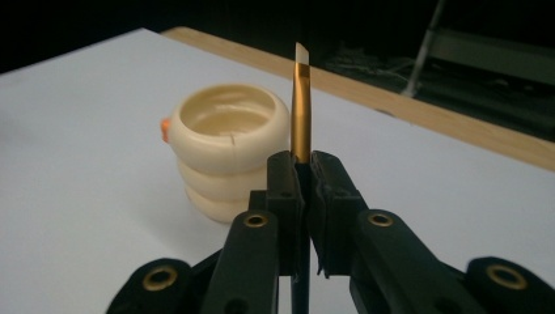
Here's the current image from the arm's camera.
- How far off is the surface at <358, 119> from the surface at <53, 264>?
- about 368 mm
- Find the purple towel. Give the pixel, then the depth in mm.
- can't see any purple towel
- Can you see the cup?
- yes
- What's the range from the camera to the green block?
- no green block in view
